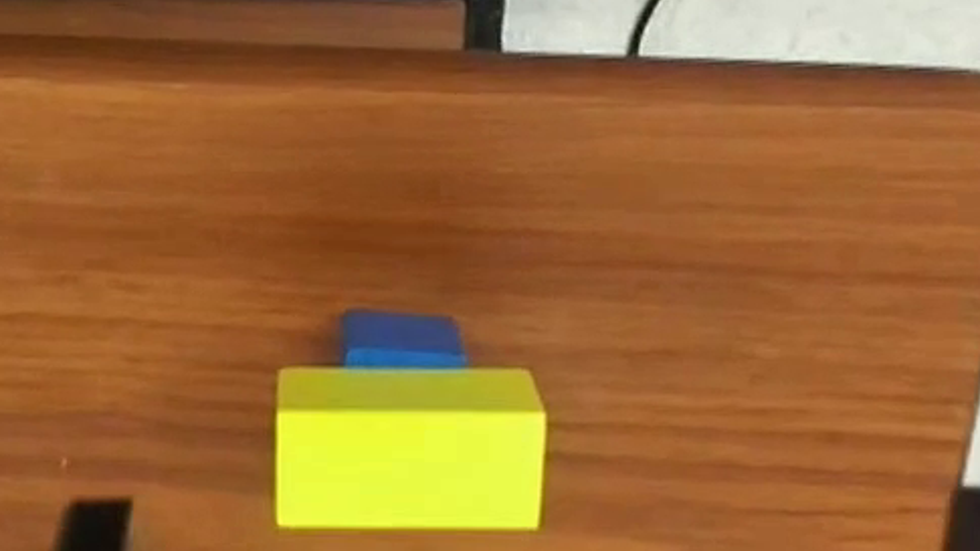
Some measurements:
**Question:** In pixel coordinates where y counts downward from the top row, which of the yellow block at column 407, row 445 or the blue block at column 388, row 338 has the smaller y value?
**Answer:** the blue block

**Question:** If this picture were rotated 90 degrees clockwise, which of the yellow block at column 407, row 445 or the blue block at column 388, row 338 would be further left?
**Answer:** the yellow block

